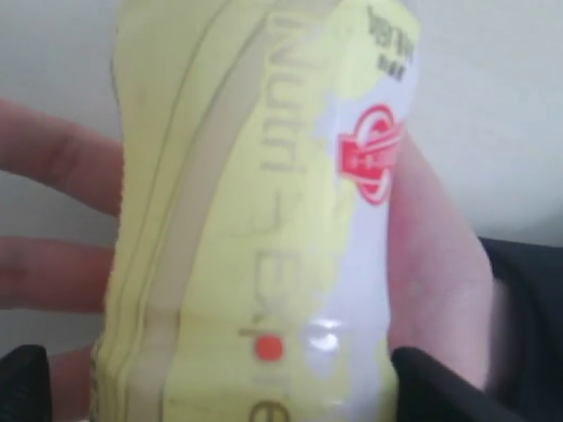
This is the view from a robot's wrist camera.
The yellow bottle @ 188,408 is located 1.6 in from the end effector's fingertips.
